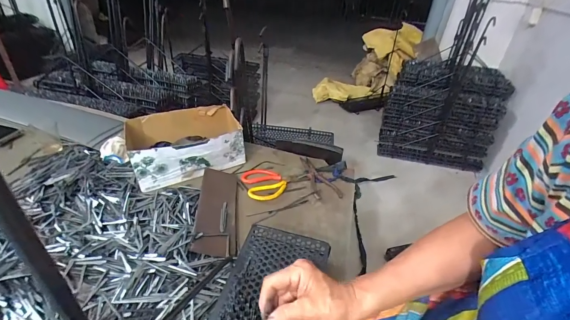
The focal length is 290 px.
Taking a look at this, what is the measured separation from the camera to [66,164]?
75.1 centimetres

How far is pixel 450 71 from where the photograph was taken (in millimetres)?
1442

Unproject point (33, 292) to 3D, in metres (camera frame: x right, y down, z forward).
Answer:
(-0.409, 0.216, 0.470)

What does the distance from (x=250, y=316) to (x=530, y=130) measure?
1.66 m

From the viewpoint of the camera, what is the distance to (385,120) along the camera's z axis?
167.6 cm

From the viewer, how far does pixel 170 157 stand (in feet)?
2.30

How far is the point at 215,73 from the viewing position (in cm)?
250.9

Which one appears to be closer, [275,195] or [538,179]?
[538,179]

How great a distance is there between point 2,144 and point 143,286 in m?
0.68

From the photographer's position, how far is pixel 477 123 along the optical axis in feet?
5.14

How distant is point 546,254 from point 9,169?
3.515 ft

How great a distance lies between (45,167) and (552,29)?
6.523 feet

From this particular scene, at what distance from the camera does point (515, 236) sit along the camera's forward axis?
0.986ft

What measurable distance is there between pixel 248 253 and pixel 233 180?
318 millimetres

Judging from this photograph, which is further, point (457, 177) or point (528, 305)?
point (457, 177)

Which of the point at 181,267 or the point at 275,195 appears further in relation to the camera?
the point at 275,195

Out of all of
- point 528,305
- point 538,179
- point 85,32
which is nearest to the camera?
point 528,305

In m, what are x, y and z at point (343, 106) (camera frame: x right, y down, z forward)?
(0.473, -0.440, 2.361)

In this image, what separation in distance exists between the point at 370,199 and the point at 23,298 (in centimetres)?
135.7

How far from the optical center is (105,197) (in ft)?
2.27

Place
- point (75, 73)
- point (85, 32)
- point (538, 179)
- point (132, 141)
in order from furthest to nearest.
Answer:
point (85, 32) > point (75, 73) > point (132, 141) > point (538, 179)

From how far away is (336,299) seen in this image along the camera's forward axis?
1.073 ft

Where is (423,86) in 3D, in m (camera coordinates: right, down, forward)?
(0.728, -0.383, 1.518)
